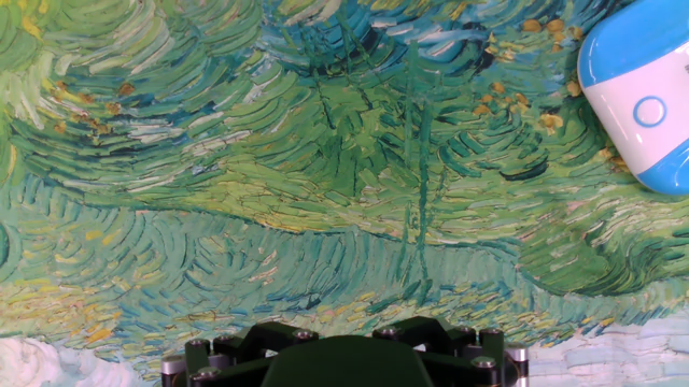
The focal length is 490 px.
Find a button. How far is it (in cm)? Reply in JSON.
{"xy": [649, 109], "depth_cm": 42.1}
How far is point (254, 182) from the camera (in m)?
0.443
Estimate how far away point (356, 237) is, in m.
0.445
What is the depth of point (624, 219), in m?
0.449
